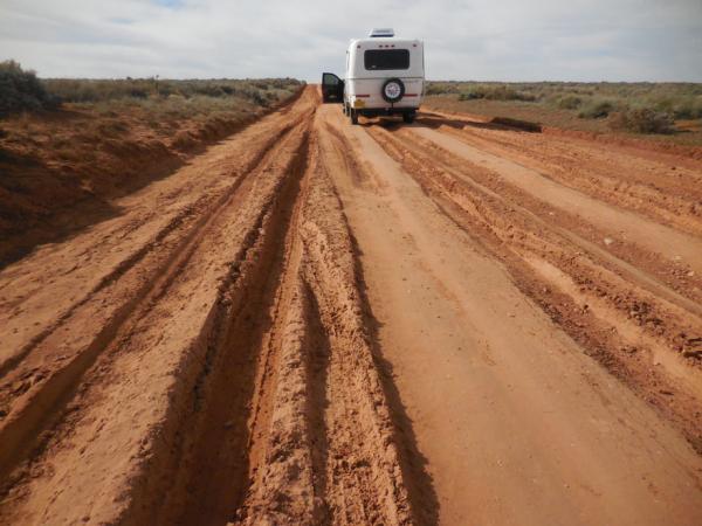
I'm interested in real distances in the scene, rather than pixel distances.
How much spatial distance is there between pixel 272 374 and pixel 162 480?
105 centimetres

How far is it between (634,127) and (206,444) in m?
16.7

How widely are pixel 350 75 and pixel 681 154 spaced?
34.3 feet

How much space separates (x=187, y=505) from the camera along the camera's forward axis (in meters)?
2.31

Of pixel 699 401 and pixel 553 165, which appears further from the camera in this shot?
pixel 553 165

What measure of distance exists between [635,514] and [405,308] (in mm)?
2323

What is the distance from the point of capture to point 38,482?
2342mm

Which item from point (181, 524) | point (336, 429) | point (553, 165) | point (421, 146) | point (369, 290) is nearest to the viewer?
point (181, 524)

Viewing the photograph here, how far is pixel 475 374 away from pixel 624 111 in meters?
16.6

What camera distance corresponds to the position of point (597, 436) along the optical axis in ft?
9.02

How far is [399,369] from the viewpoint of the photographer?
11.0ft

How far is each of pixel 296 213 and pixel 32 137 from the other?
6.59 meters

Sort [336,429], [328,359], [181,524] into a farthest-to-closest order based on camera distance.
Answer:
1. [328,359]
2. [336,429]
3. [181,524]

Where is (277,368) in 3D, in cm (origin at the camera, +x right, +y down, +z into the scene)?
(-57, 82, 331)

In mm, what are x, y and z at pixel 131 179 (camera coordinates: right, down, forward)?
(-4422, -1686, 8586)

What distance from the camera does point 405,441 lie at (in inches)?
107

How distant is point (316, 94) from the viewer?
42.7 metres

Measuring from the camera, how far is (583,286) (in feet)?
14.8

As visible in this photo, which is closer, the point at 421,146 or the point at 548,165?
the point at 548,165

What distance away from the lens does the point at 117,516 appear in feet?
6.92

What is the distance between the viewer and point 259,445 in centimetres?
267

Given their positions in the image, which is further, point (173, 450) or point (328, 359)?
point (328, 359)

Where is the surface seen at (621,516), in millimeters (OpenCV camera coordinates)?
(1446, 1352, 2273)
